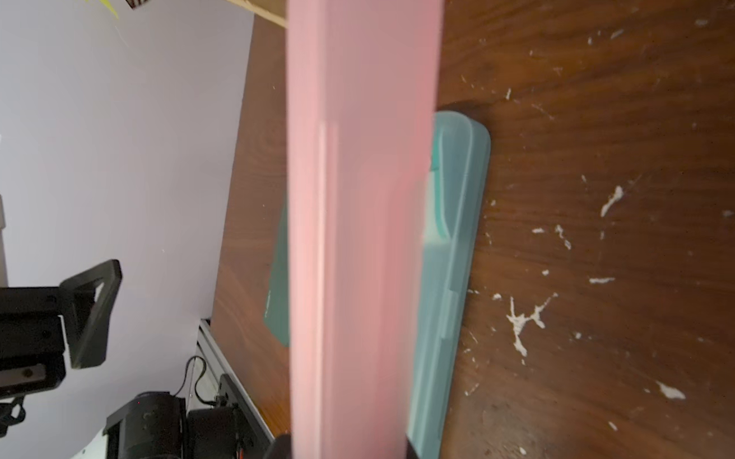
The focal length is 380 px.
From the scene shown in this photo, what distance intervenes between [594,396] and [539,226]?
0.238 feet

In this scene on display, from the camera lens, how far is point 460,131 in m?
0.222

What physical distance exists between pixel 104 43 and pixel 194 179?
9.63 inches

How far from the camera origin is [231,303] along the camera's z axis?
0.580 meters

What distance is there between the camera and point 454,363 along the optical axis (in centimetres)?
22.1

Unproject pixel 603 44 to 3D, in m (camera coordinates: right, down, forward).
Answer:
(0.103, -0.077, 0.183)

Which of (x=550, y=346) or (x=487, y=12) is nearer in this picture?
(x=550, y=346)

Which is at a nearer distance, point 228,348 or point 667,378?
point 667,378

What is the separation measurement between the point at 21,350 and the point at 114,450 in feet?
0.736

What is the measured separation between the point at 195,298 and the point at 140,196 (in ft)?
0.697

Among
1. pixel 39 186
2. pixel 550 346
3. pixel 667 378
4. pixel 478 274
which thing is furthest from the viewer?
pixel 39 186

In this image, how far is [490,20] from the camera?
237mm

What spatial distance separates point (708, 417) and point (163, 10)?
0.784 m

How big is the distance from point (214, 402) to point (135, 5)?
19.48 inches

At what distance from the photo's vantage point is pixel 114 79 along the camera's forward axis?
589 mm

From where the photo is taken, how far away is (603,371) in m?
0.165

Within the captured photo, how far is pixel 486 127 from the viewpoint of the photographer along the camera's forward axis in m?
0.226

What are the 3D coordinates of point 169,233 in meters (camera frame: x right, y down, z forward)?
(-0.377, 0.008, 0.673)

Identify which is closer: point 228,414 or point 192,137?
point 228,414

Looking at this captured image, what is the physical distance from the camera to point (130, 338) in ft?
2.173

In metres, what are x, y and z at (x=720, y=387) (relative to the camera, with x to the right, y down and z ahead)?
(0.116, 0.050, 0.137)

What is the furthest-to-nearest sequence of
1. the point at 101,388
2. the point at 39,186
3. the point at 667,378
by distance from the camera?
the point at 101,388, the point at 39,186, the point at 667,378

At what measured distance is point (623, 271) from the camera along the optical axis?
0.539ft
